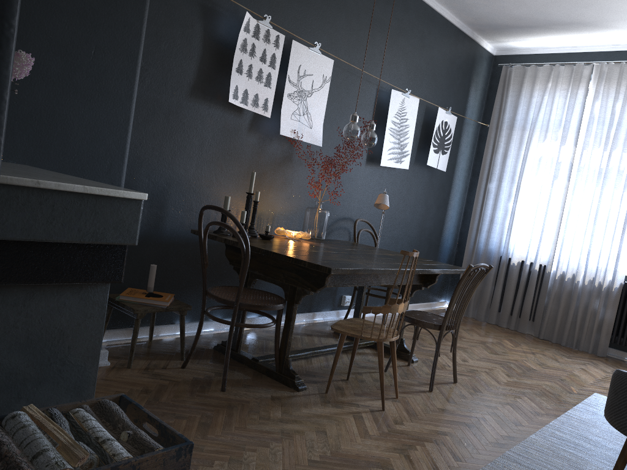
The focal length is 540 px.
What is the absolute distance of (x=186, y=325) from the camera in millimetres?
3563

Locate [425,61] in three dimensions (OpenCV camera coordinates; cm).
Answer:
(106, -173, 514)

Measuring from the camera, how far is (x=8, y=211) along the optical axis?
1.45 meters

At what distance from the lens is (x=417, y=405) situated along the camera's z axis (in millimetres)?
3023

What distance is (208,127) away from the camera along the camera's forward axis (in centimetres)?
343

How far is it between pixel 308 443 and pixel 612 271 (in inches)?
159

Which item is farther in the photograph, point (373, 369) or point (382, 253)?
point (382, 253)

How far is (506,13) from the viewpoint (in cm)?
502

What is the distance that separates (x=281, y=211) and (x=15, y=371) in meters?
2.63

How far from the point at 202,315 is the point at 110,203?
1.37m

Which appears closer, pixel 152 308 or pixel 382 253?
pixel 152 308

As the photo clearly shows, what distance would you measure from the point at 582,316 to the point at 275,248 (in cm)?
366

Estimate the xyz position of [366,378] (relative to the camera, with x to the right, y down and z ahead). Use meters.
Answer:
(0.33, 0.83, 3.34)

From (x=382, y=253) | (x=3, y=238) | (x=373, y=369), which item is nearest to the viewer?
(x=3, y=238)

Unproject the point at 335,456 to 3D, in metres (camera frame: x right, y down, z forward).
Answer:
(0.09, 0.89, 2.26)

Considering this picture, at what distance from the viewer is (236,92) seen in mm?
3406

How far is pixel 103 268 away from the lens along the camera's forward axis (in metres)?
1.71

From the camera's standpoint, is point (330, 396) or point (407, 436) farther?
point (330, 396)

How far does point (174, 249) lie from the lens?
3.42 m

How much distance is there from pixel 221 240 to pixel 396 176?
8.13ft

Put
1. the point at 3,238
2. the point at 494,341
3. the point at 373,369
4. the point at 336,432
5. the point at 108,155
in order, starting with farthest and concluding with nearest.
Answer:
the point at 494,341
the point at 373,369
the point at 108,155
the point at 336,432
the point at 3,238

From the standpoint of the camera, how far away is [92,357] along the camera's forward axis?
5.77 ft

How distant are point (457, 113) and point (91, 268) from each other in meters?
4.90
